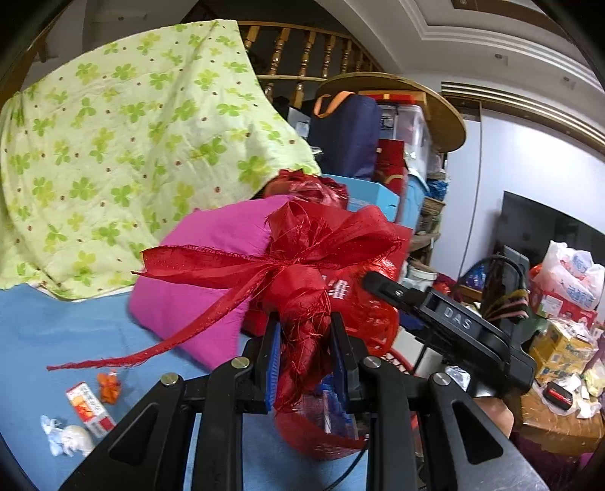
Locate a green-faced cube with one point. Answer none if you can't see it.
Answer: none
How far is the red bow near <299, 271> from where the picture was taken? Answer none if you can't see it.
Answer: 0.117 m.
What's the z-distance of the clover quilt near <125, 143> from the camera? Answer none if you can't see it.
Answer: 0.664 m.
